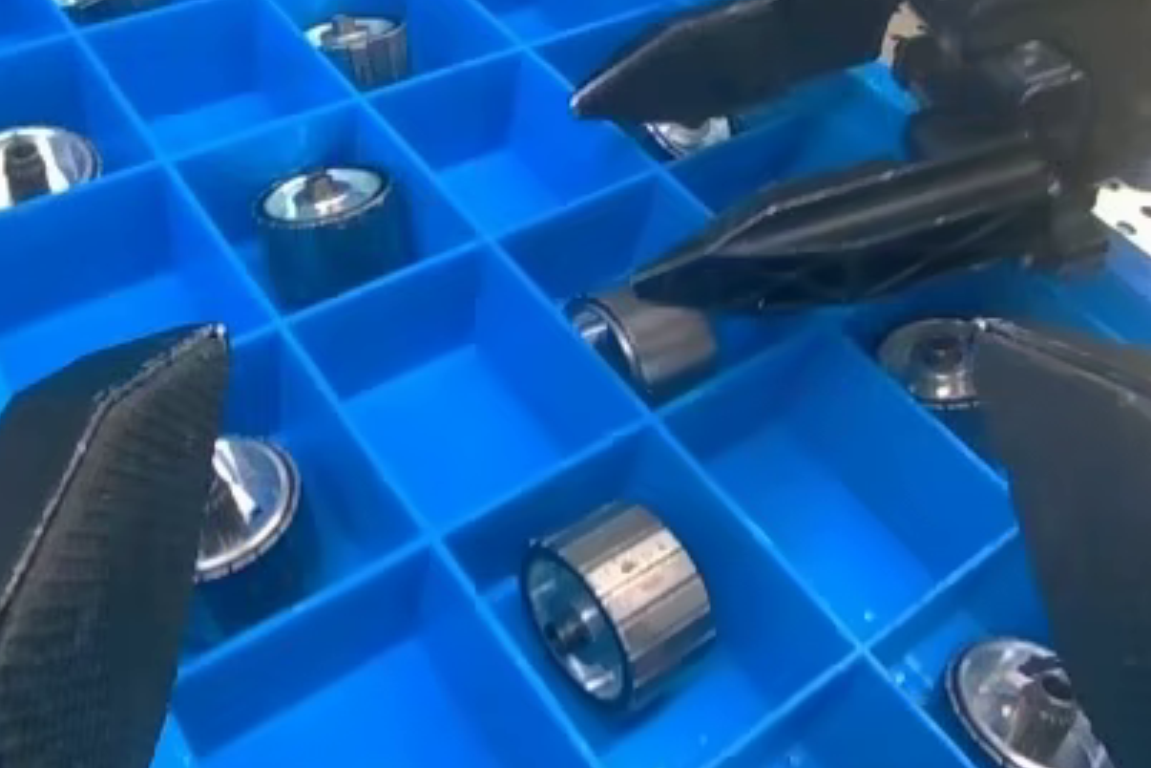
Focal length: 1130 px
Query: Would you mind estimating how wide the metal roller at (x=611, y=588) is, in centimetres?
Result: roughly 3.3 centimetres
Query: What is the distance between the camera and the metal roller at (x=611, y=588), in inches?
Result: roughly 7.8 inches
